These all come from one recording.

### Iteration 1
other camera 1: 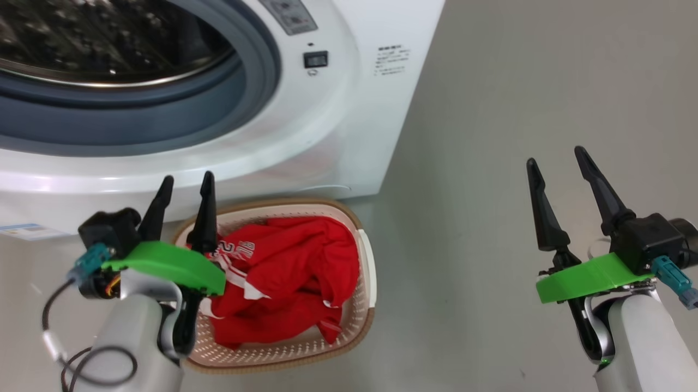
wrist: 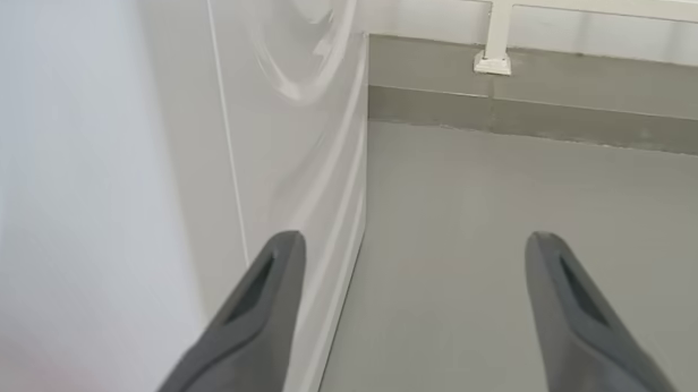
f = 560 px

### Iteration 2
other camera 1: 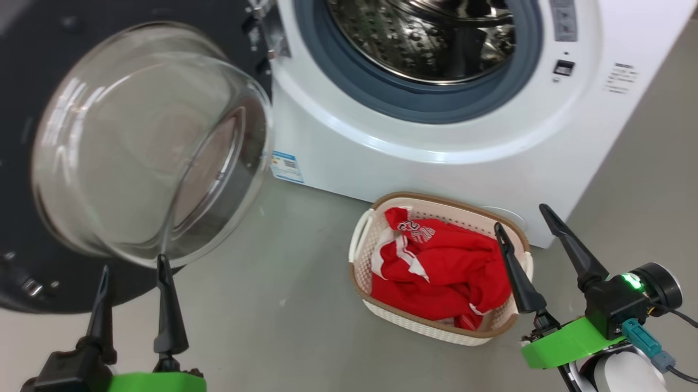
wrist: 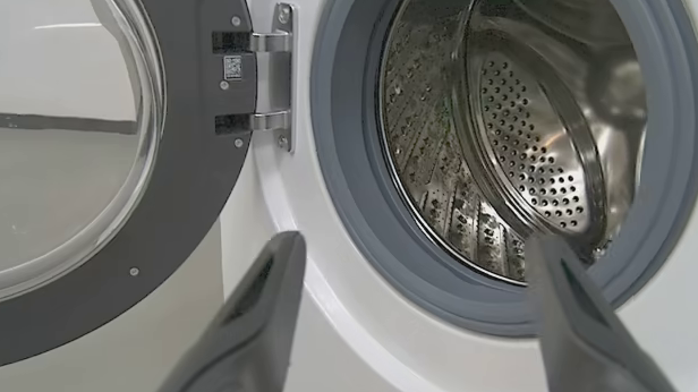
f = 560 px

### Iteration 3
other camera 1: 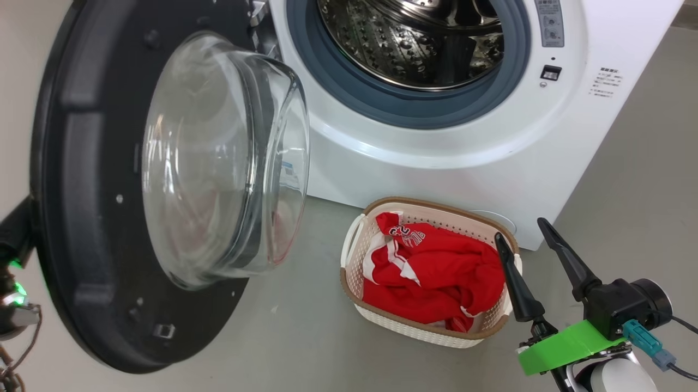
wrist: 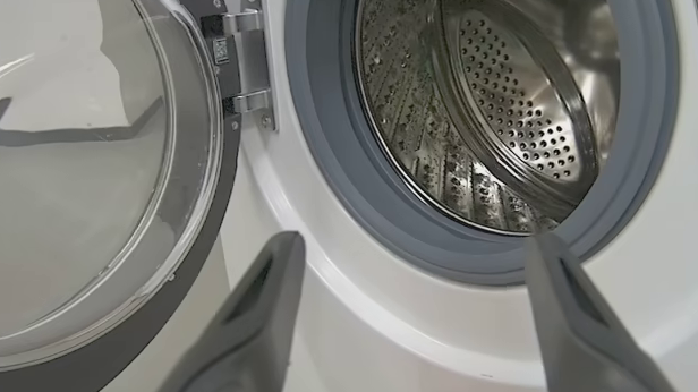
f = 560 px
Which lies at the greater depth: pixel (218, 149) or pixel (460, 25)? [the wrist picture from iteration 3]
pixel (460, 25)

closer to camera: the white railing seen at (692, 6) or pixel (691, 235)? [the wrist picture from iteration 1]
pixel (691, 235)

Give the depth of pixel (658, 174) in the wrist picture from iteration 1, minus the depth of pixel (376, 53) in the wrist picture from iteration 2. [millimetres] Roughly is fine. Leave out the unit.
340

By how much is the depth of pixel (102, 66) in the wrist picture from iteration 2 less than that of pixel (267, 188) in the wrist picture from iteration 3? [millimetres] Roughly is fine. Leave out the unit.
153

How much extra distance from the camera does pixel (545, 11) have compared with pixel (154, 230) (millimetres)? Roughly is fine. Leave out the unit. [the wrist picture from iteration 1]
805

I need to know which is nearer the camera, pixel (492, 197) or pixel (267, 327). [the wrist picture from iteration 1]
pixel (267, 327)

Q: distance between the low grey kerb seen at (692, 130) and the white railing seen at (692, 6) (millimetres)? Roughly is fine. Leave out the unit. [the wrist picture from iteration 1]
211

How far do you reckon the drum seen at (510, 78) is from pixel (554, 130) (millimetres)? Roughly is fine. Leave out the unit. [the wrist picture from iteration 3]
91

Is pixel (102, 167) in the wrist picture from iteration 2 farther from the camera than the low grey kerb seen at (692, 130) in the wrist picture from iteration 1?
no

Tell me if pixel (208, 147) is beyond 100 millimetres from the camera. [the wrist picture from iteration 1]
yes

